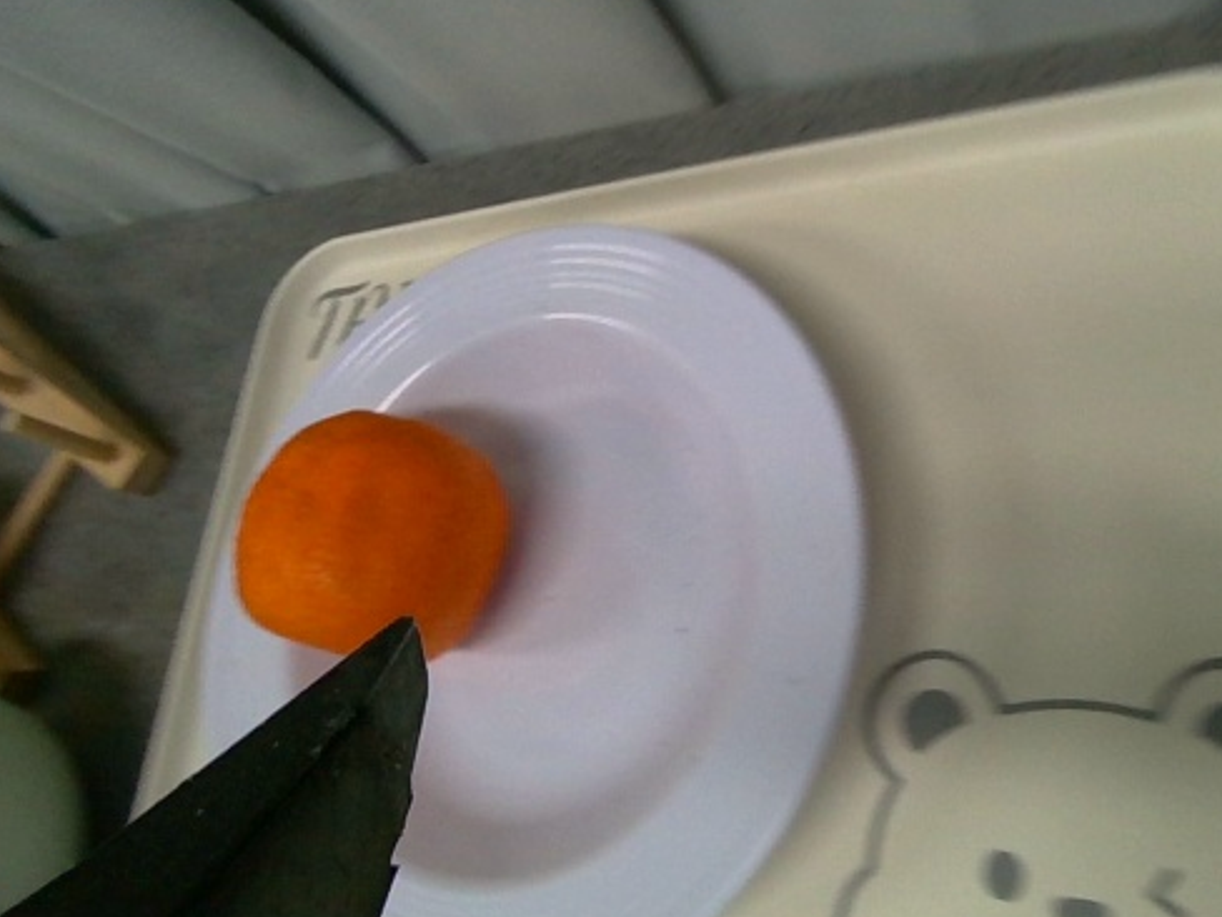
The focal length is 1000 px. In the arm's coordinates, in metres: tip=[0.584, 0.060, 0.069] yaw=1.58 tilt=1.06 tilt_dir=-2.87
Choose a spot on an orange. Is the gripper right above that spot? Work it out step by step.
Orange: at (371, 519)
Spot straight below the gripper: (1044, 811)
Error right in the picture ≈ -0.157 m
Error up in the picture ≈ 0.072 m
Picture right, in the arm's axes = (cos(yaw), sin(yaw)) = (cos(1.58), sin(1.58)) = (-0.009, 1.000)
Picture up, in the arm's axes = (-sin(yaw), cos(yaw)) = (-1.000, -0.009)
Move = error right × picture right + error up × picture up = -0.157 × (-0.009, 1.000) + 0.072 × (-1.000, -0.009) = (-0.071, -0.158) m
Goal = tip + move = (0.584, 0.060) + (-0.071, -0.158) = (0.513, -0.098) m
Length of the move = √((-0.071)² + (-0.158)²) = 0.173 m
Lined up (within 0.02 m)? 0.173 ≥ 0.02, so no
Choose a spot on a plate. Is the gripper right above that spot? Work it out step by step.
Plate: at (627, 732)
Spot straight below the gripper: (1044, 811)
Error right in the picture ≈ -0.112 m
Error up in the picture ≈ 0.025 m
Picture right, in the arm's axes = (cos(yaw), sin(yaw)) = (cos(1.58), sin(1.58)) = (-0.009, 1.000)
Picture up, in the arm's axes = (-sin(yaw), cos(yaw)) = (-1.000, -0.009)
Move = error right × picture right + error up × picture up = -0.112 × (-0.009, 1.000) + 0.025 × (-1.000, -0.009) = (-0.024, -0.112) m
Goal = tip + move = (0.584, 0.060) + (-0.024, -0.112) = (0.560, -0.052) m
Length of the move = √((-0.024)² + (-0.112)²) = 0.115 m
Lined up (within 0.02 m)? 0.115 ≥ 0.02, so no
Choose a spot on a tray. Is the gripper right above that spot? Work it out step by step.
Tray: at (1090, 314)
Spot straight below the gripper: (1044, 811)
Error right in the picture ≈ 0.028 m
Error up in the picture ≈ 0.124 m
Picture right, in the arm's axes = (cos(yaw), sin(yaw)) = (cos(1.58), sin(1.58)) = (-0.009, 1.000)
Picture up, in the arm's axes = (-sin(yaw), cos(yaw)) = (-1.000, -0.009)
Move = error right × picture right + error up × picture up = 0.028 × (-0.009, 1.000) + 0.124 × (-1.000, -0.009) = (-0.124, 0.027) m
Goal = tip + move = (0.584, 0.060) + (-0.124, 0.027) = (0.460, 0.087) m
Length of the move = √((-0.124)² + 0.027²) = 0.127 m
Lined up (within 0.02 m)? 0.127 ≥ 0.02, so no
